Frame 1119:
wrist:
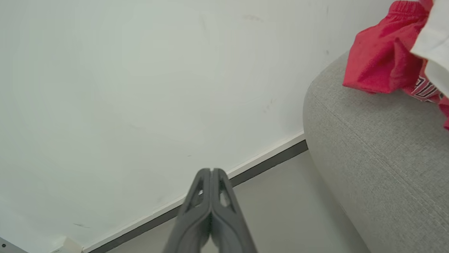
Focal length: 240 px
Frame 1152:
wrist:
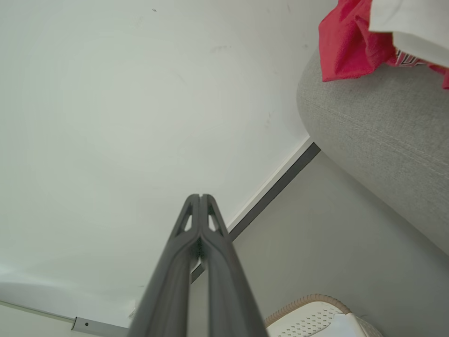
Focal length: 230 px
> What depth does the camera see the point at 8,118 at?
533 mm
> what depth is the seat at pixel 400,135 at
215 mm
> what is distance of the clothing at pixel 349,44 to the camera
230 mm
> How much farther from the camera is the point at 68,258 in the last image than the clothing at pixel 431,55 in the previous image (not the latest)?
617 mm
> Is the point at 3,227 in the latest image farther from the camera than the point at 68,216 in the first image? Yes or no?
no
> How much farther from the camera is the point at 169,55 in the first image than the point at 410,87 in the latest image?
399 mm
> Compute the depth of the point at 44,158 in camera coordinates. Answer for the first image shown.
705 mm
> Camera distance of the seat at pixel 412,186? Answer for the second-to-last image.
204 mm
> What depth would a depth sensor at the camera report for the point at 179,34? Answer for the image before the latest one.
589 mm
